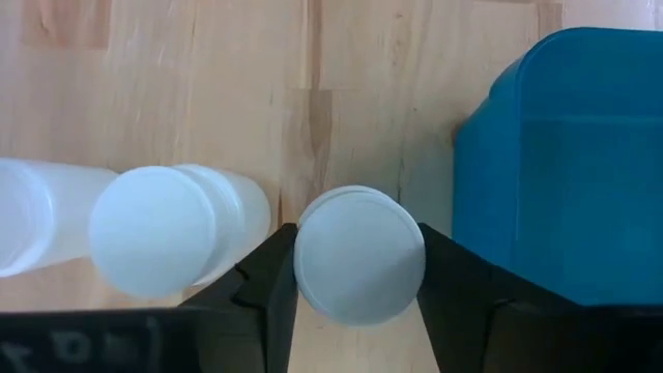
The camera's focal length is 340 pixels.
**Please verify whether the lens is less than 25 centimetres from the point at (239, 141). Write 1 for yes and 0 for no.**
1

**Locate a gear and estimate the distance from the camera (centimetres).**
can't see any gear

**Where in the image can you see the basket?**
(580, 187)

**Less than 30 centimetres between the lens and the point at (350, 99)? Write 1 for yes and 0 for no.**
1

